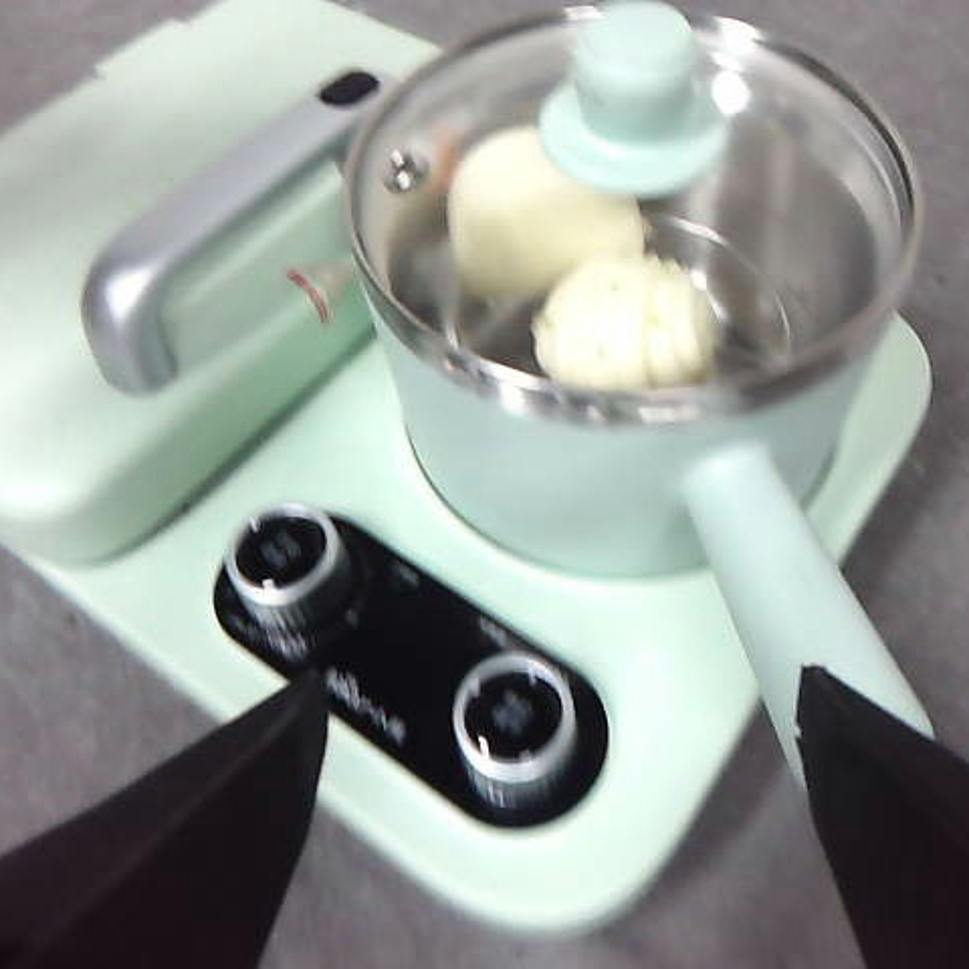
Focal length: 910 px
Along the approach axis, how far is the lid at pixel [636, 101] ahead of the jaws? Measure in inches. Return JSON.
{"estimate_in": 5.3}
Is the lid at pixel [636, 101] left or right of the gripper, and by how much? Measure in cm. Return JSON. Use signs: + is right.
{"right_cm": 1.8}
